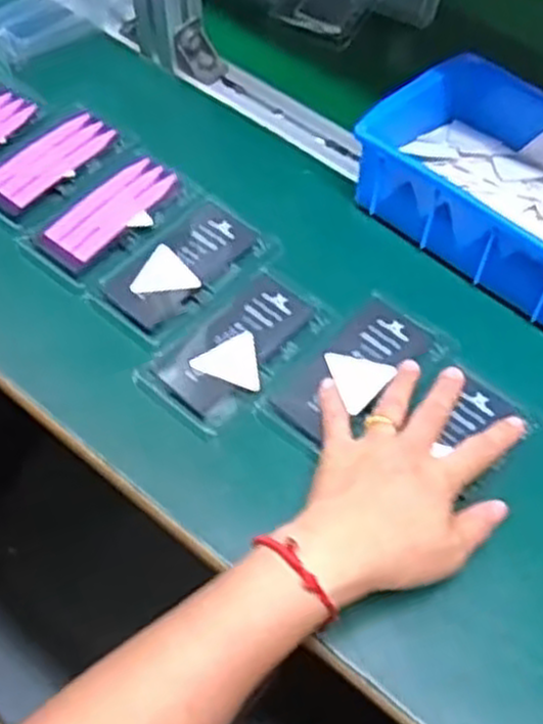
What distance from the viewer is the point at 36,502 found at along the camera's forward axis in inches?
48.07

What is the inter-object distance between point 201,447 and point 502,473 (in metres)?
0.19

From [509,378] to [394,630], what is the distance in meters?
0.19

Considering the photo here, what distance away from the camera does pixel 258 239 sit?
597 mm

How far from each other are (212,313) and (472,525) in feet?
0.74

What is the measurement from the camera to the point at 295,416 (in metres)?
0.52

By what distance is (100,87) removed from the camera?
710 mm

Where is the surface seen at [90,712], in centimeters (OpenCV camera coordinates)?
(-8.4, 16.2, 35.8)

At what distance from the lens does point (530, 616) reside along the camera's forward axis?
0.45 metres

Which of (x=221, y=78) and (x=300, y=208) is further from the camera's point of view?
(x=221, y=78)

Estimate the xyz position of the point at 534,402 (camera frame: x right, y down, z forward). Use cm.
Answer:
(16.8, 2.7, 52.3)

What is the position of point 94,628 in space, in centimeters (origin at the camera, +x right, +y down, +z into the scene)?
(-28.4, 42.8, 125.4)

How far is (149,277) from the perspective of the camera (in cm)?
57.9

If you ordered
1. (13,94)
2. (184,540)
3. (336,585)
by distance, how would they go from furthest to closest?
(13,94), (184,540), (336,585)

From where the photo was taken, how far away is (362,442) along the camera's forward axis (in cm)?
47.2

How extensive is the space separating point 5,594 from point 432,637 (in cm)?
90.7

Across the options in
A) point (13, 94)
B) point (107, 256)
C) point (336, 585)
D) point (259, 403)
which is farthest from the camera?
point (13, 94)

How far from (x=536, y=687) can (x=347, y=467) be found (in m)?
0.16

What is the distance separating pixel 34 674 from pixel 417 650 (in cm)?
93.6

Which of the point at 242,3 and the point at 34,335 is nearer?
the point at 34,335

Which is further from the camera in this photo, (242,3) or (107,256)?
(242,3)

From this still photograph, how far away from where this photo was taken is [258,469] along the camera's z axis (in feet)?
1.66

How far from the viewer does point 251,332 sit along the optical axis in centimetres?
55.0
